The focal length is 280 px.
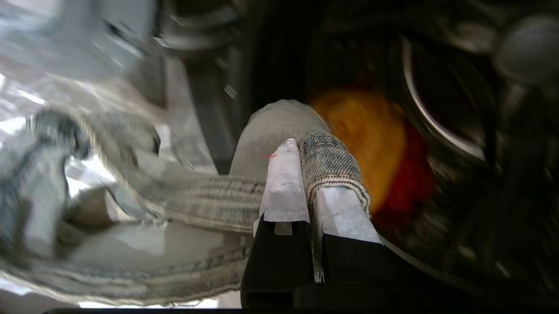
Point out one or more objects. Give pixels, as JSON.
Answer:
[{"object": "denim", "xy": [329, 159]}, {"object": "yellow garment", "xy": [362, 131]}]

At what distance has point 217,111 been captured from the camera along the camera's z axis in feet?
1.30

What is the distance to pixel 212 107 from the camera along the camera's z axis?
0.39 metres
